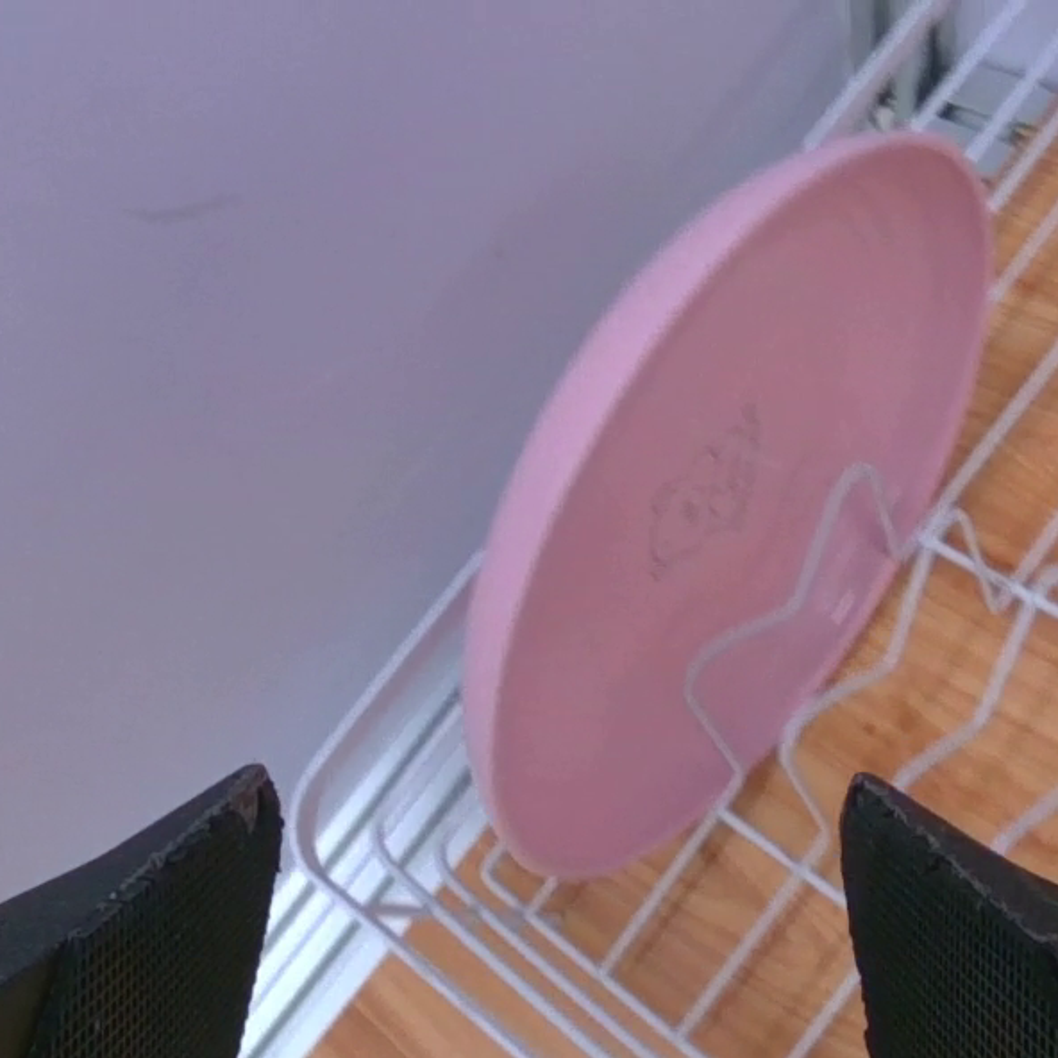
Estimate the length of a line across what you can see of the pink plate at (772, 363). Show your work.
Real size ≈ 17.7 cm
Edges: (484, 798), (957, 152)
Size in the image = √((957 − 484)² + (798 − 152)²) = 801 px
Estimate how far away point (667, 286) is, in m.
0.208
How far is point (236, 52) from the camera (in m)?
0.269
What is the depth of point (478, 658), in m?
0.225
